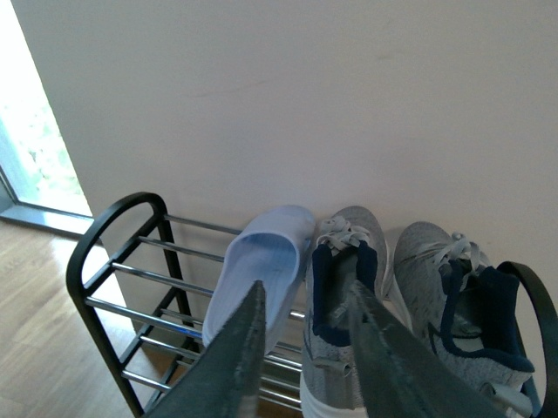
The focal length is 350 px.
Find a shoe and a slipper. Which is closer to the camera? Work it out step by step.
Shoe: pixel (350, 252), depth ≈ 33.5 cm
Slipper: pixel (268, 252), depth ≈ 43.8 cm
Compare the depths: 33.5 < 43.8
Answer: shoe
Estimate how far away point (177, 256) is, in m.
0.615
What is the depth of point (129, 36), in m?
0.426
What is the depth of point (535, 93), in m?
0.335
